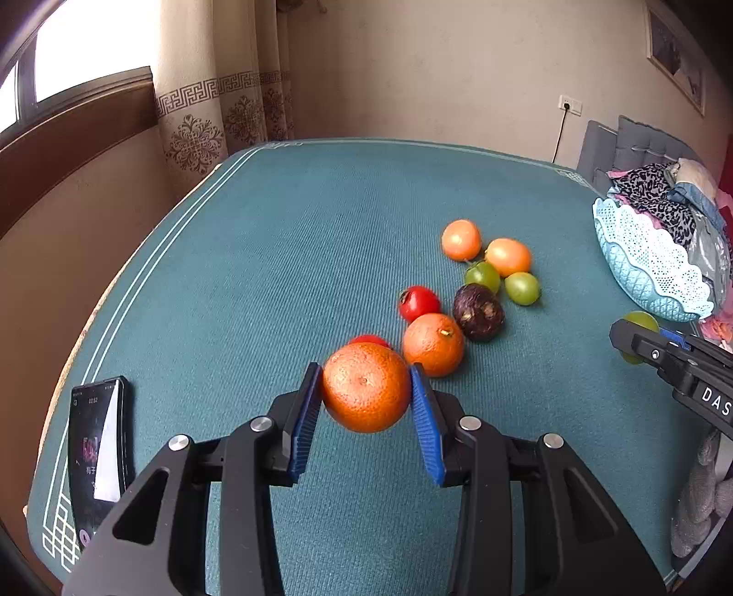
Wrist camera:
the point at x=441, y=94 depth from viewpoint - 1.112 m
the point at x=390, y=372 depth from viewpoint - 0.104 m
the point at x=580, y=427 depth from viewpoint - 0.141 m
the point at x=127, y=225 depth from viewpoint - 0.406 m
